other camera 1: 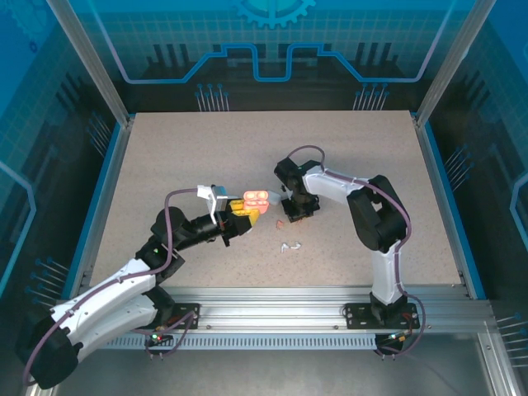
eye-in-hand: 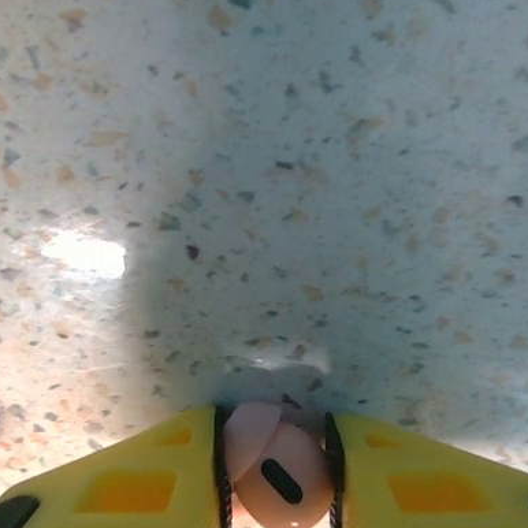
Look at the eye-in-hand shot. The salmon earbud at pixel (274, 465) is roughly 1.4 centimeters across.
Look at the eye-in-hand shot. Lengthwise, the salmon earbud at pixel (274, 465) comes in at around 2.0 centimeters.
